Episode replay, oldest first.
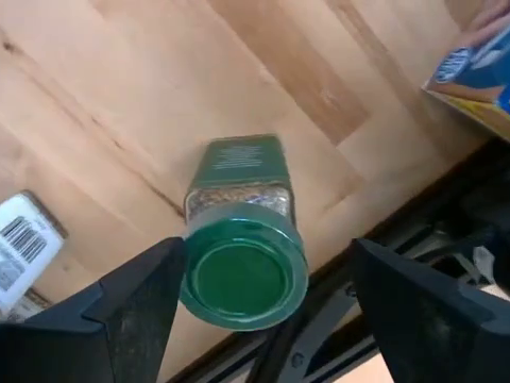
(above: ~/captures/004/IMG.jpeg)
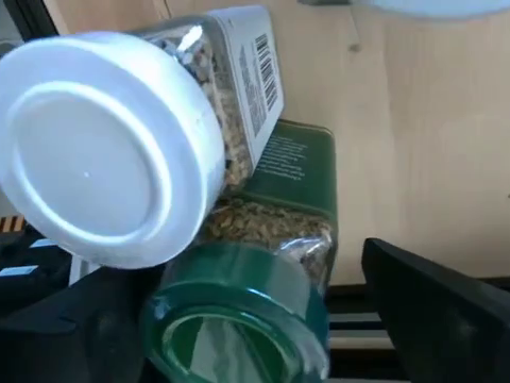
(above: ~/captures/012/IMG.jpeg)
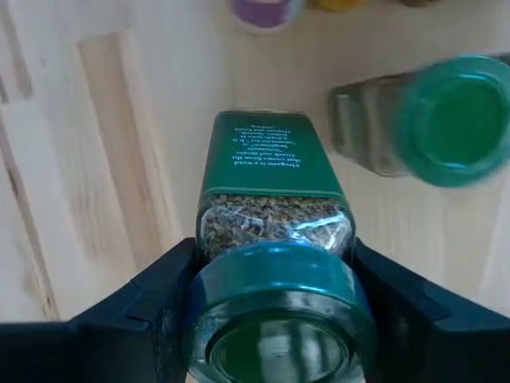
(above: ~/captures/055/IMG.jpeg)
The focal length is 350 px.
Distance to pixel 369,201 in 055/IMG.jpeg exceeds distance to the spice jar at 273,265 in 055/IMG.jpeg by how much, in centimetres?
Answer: 16.9 cm.
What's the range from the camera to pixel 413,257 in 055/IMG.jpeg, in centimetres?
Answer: 25.0 cm.
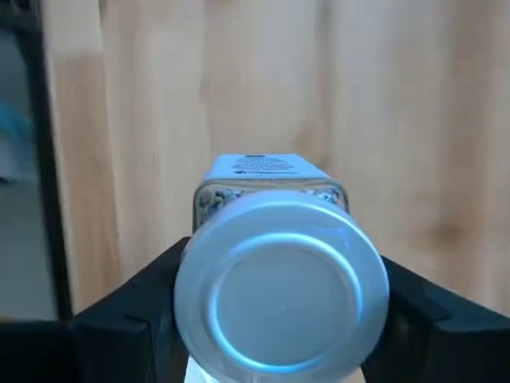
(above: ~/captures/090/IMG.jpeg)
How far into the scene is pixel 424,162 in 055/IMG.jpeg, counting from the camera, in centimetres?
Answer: 12.5 cm.
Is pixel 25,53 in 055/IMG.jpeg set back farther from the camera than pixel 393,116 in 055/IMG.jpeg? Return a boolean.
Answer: True
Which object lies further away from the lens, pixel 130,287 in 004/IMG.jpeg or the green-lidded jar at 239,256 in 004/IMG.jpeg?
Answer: The green-lidded jar at 239,256 in 004/IMG.jpeg.
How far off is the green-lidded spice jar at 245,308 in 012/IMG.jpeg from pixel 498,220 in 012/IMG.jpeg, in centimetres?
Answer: 14.9 cm.
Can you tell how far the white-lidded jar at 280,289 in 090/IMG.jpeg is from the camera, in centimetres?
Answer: 7.2 cm.
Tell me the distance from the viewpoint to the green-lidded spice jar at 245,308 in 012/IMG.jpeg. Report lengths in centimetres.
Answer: 7.0 cm.
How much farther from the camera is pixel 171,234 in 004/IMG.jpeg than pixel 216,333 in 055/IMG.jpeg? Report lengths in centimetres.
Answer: 15.3 cm.
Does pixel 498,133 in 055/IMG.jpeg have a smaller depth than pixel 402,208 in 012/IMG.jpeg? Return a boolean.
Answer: True
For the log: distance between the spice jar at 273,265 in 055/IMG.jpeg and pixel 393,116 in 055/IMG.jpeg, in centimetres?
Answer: 8.8 cm.
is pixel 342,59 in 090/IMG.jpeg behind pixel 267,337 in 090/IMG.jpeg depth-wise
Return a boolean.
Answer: True
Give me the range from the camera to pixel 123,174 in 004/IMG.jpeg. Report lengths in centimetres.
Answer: 20.2 cm.
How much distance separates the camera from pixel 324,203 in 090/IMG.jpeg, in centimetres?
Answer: 7.5 cm.
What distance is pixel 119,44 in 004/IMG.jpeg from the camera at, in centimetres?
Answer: 17.3 cm.
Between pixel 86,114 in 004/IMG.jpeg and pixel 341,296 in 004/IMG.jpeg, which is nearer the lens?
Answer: Pixel 86,114 in 004/IMG.jpeg.
